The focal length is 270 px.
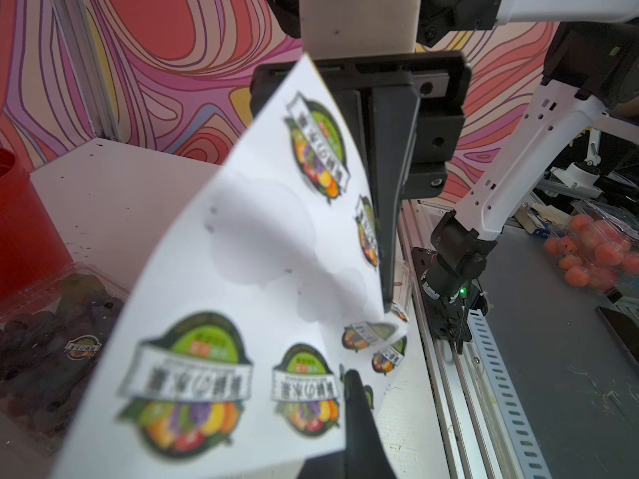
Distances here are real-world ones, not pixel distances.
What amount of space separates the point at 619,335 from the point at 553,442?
33.0cm

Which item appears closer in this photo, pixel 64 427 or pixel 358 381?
pixel 358 381

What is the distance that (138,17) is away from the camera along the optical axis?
22.20 inches

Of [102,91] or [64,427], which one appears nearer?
[64,427]

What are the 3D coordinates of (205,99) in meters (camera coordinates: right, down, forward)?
(-0.259, -0.304, 0.642)

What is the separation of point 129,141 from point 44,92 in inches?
6.94

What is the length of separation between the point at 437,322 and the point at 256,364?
1.448 ft

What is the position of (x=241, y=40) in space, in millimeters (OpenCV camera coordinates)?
(-156, -385, 562)

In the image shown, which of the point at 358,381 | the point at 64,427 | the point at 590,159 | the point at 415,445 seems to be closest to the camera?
the point at 358,381

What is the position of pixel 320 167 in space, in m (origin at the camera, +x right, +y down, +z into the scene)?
(0.000, -0.015, 0.061)

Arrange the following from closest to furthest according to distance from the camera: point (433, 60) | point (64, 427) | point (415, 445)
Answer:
point (433, 60) → point (64, 427) → point (415, 445)

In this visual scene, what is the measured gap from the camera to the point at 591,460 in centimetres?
32.3

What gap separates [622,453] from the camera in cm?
33.4

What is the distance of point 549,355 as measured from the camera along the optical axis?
16.96 inches

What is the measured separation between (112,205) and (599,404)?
86.4 cm

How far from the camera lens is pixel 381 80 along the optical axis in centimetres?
11.3

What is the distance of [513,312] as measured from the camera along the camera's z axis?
49.0 cm

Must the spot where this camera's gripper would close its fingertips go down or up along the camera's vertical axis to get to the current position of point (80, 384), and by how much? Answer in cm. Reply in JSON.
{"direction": "down", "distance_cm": 6.7}

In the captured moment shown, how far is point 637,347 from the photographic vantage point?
463 millimetres

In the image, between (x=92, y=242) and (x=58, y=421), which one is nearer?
(x=58, y=421)

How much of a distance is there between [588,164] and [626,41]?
1138 mm

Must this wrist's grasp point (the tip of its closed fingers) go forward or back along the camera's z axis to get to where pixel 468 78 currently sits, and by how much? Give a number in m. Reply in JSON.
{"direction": "forward", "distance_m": 0.026}

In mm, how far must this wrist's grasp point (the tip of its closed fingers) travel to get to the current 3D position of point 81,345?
291

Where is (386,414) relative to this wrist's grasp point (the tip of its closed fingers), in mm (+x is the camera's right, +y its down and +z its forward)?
(76, 156, 236)

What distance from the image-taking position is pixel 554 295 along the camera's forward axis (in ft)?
1.781

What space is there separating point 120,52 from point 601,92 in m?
0.833

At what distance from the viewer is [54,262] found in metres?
0.359
